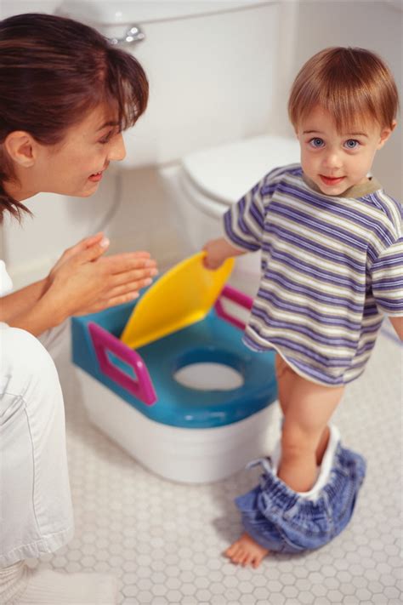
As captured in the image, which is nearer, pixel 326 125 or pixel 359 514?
pixel 326 125

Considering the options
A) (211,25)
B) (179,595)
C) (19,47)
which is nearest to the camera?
(19,47)

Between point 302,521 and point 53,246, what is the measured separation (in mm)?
967

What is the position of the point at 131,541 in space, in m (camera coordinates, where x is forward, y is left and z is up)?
(1.15, 0.11, -0.38)

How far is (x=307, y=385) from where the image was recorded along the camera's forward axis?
1030 millimetres

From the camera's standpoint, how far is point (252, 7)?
1584mm

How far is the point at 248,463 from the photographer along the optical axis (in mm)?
1212

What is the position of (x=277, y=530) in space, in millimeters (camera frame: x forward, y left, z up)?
(1082, -113, -340)

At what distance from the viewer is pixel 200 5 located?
151cm

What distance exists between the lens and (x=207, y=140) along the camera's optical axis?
5.53 feet

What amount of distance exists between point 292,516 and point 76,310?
439 mm

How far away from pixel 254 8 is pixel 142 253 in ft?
2.55

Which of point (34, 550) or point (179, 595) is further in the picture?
point (179, 595)

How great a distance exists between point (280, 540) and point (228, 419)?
0.21m

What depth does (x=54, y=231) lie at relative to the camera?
1.75m

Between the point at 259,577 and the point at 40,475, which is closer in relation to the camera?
the point at 40,475

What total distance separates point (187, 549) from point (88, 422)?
1.20 feet

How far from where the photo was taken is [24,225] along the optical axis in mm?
1655

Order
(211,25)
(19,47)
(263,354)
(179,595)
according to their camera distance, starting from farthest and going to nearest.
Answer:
(211,25) → (263,354) → (179,595) → (19,47)

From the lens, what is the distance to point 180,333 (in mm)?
1381

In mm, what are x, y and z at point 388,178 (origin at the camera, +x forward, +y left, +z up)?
(1096, -283, 187)

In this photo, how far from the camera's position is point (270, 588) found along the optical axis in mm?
1077

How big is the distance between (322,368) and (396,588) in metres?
0.37
